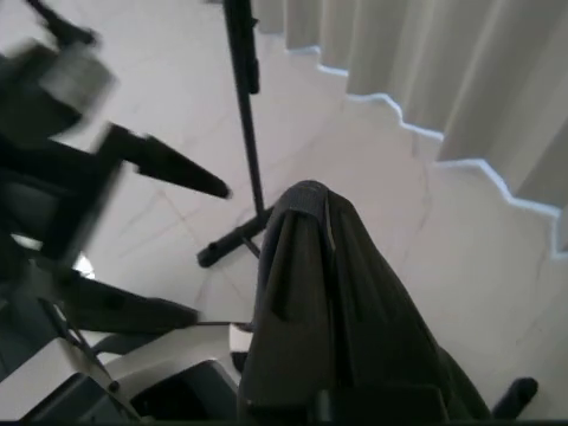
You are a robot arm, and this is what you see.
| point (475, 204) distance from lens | 1085 mm. |
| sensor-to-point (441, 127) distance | 1193 mm. |
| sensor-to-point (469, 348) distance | 865 mm. |
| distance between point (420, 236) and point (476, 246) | 145 mm. |
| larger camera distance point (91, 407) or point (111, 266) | Point (111, 266). |
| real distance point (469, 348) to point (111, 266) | 919 mm. |
